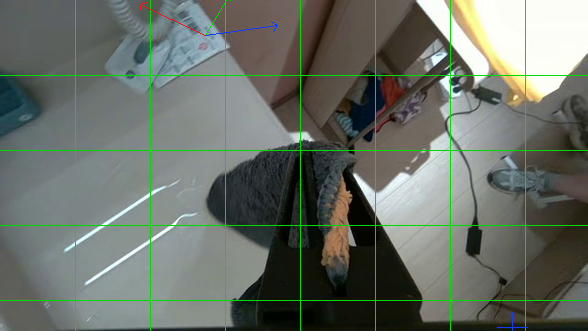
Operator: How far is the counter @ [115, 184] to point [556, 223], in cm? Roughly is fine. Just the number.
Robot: 173
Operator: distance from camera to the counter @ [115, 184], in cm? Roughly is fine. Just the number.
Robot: 41
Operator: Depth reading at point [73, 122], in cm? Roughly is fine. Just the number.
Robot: 42
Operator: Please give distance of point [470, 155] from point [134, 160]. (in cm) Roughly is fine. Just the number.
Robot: 139
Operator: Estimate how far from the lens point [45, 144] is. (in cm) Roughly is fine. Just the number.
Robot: 41
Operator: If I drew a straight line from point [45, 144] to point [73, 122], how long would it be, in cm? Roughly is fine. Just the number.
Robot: 5
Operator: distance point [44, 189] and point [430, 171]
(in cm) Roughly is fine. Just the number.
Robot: 130
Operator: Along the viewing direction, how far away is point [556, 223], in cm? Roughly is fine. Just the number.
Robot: 133
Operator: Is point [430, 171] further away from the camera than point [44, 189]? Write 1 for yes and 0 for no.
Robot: 1
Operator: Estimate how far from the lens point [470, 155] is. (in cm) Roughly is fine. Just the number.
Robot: 135
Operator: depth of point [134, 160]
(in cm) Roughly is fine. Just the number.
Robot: 42
